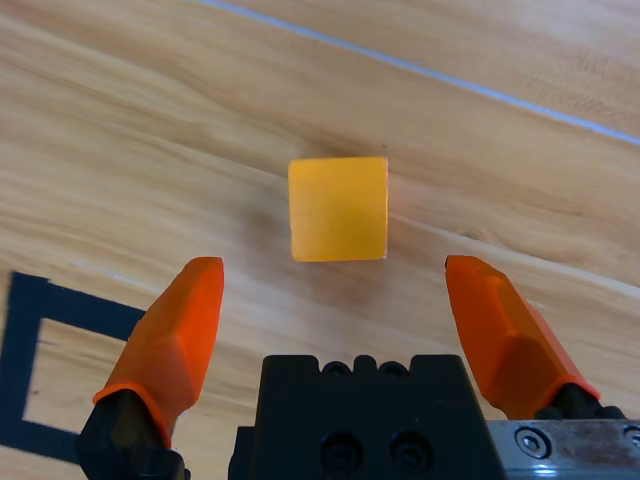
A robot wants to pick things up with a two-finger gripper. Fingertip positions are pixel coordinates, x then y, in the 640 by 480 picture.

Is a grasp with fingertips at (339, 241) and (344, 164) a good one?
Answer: No

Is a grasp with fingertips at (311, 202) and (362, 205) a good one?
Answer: No

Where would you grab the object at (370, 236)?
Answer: [[273, 204], [401, 203]]

